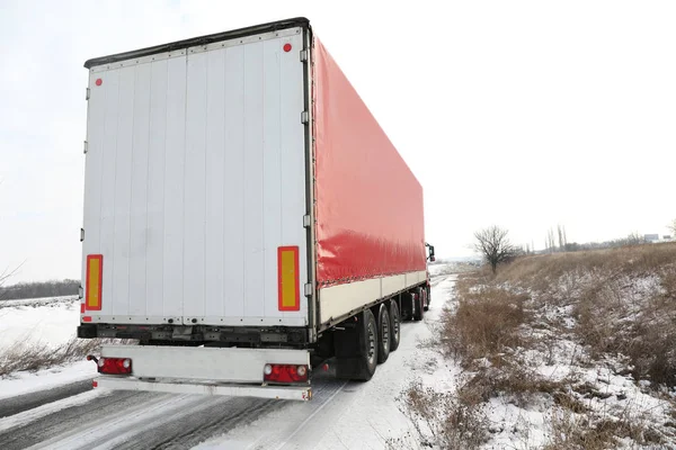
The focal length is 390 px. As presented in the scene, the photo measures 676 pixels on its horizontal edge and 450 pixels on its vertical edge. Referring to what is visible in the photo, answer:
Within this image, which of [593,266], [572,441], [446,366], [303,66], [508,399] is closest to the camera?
[572,441]

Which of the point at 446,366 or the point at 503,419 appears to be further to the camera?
the point at 446,366

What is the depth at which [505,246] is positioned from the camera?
41.1 m

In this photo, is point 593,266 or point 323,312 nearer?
point 323,312

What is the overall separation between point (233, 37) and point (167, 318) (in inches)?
124

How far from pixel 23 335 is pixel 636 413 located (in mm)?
16336

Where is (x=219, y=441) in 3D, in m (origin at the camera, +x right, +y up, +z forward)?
(-1.19, -2.17, 3.86)

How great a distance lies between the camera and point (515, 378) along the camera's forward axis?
5.04 m

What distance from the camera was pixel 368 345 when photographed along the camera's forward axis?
5.90m

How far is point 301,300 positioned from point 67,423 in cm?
321

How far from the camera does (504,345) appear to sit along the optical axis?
7.33 metres

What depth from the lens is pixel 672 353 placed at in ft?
18.7

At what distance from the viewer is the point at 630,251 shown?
1585cm

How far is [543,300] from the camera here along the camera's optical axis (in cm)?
1452

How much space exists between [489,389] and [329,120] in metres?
4.01

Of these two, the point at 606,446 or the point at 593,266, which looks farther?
the point at 593,266

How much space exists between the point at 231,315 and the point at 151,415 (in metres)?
1.97

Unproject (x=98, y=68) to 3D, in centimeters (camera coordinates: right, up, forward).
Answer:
(-290, 191, 468)

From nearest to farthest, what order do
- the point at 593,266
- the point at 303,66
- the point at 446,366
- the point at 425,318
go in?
1. the point at 303,66
2. the point at 446,366
3. the point at 425,318
4. the point at 593,266

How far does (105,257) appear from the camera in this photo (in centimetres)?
443

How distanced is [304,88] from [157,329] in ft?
9.92

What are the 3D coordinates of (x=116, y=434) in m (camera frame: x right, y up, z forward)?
(-2.35, -2.23, 4.09)

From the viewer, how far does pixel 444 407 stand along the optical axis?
14.4ft
